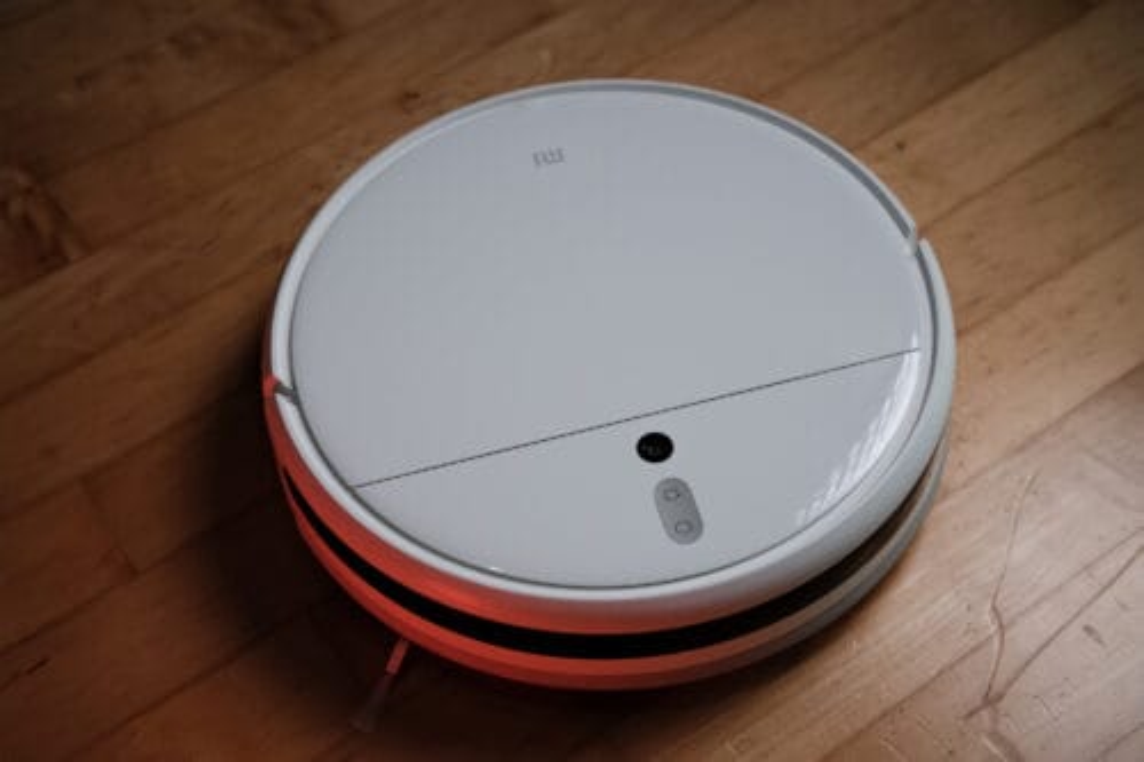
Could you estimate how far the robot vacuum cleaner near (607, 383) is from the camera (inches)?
Approx. 40.6 in.
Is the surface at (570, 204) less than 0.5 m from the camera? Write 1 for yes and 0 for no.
0
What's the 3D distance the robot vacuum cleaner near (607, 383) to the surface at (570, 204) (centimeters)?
Approx. 12.4 cm.
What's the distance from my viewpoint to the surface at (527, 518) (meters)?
Approx. 0.991 m.
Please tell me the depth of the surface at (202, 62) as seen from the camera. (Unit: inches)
Approx. 51.5 in.
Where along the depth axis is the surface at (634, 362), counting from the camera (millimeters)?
Approx. 1038 mm.
